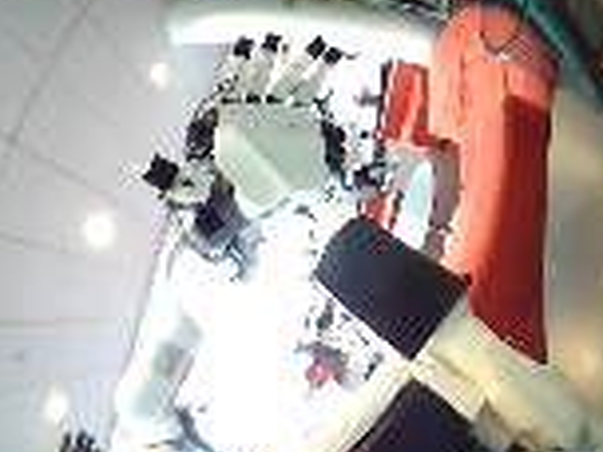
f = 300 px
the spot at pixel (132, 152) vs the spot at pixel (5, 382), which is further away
The spot at pixel (132, 152).
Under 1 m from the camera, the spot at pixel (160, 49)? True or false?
False.
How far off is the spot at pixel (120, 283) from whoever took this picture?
2.70 m.
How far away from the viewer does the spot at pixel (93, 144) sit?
2.11 m.
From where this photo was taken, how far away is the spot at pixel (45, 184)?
1.64 m.
